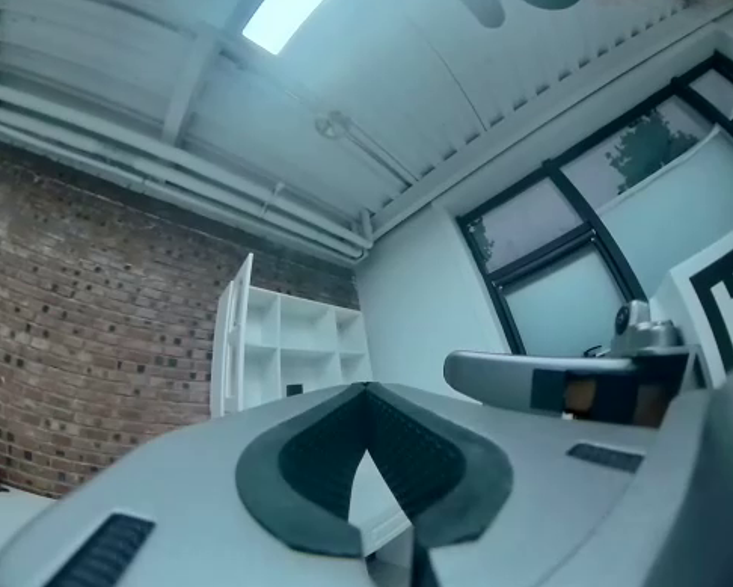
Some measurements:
[request] Pick the nearer of the surface at x=426, y=138 and the surface at x=509, y=405.
[reply] The surface at x=509, y=405 is nearer.
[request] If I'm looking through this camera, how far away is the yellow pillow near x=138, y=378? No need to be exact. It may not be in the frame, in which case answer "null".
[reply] null
[request] Give the pixel coordinates of a white panel. It may not be in the frame, in which case answer "null".
[reply] x=237, y=341
[request] Which sits closer to the camera, the surface at x=522, y=278 or the surface at x=377, y=110, in this frame?
[reply] The surface at x=377, y=110 is nearer the lens.
